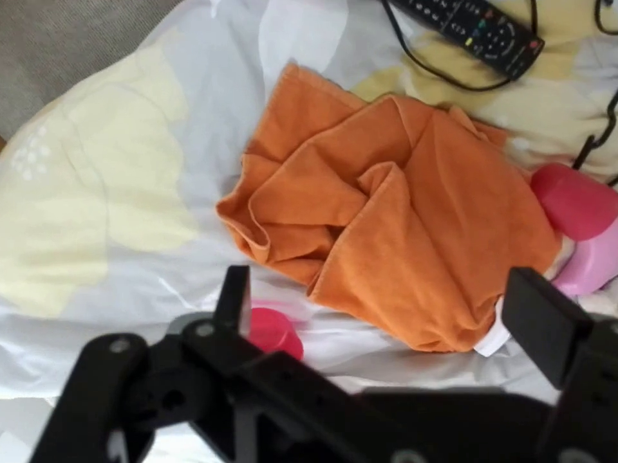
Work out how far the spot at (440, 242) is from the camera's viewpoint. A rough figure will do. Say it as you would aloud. five hundred fifty millimetres
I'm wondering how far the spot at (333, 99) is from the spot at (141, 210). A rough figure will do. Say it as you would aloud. two hundred sixty-five millimetres
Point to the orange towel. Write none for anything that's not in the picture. (406, 212)
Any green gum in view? nope
